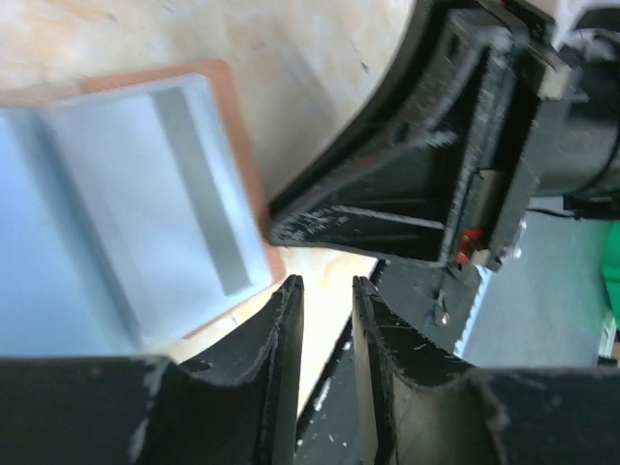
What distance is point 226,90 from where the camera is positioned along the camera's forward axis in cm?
19.1

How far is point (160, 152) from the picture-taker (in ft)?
0.527

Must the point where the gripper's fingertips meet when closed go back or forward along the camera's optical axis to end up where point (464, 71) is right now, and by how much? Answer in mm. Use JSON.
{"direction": "back", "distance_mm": 22}

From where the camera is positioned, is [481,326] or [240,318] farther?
[481,326]

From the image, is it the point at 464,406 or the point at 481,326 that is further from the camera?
the point at 481,326

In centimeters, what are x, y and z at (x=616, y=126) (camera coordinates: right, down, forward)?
(11.4, -3.9, 14.9)

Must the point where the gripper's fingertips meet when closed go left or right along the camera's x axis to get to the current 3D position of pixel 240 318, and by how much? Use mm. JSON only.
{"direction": "left", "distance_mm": 39}

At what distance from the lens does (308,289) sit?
230 mm

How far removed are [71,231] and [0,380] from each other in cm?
12.4

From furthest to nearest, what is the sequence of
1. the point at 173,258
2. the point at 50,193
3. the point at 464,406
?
the point at 173,258 > the point at 50,193 > the point at 464,406

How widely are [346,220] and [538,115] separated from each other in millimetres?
84

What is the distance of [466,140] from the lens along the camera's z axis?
143 mm

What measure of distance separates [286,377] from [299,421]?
0.146 meters

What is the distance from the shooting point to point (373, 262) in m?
0.264

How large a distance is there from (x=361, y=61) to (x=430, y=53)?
0.333 ft

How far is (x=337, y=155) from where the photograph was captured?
7.23 inches

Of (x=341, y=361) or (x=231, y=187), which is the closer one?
(x=231, y=187)

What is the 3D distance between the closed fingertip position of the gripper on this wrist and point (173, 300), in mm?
64

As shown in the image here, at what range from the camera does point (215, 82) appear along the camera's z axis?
187mm

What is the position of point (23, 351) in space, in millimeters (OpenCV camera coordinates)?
(-90, 37, 134)

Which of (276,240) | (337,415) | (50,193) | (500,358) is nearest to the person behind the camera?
(50,193)

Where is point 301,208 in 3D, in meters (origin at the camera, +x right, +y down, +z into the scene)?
(-0.003, -0.010, 0.178)

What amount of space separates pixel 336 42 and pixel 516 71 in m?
0.132

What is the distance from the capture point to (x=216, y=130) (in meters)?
0.175

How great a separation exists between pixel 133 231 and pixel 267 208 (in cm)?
6.5

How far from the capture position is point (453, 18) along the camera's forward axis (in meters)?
0.130

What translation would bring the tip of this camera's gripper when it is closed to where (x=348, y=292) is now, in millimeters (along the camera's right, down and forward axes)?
(17, 16, 101)
